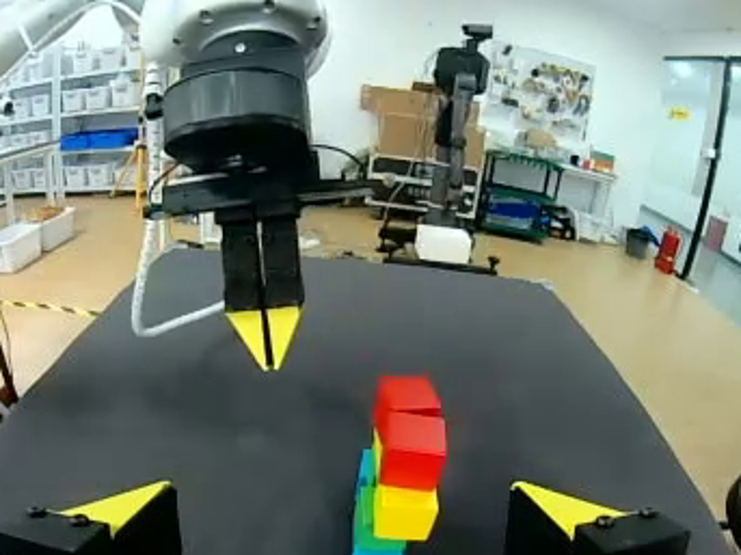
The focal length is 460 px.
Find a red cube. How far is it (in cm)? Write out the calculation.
Location: (411, 437)
Endpoints: (411, 415), (411, 489)
Size in pixels = 489 - 415 = 74 px
Physical size ≈ 3.9 cm
Depth = focal length × physical size / size in pixels = 460 × 3.9 / 74 = 24.2 cm
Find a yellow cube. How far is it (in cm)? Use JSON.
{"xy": [405, 512], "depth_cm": 22.5}
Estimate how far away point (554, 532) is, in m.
0.078
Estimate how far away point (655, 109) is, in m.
3.746
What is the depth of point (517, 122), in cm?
401.4
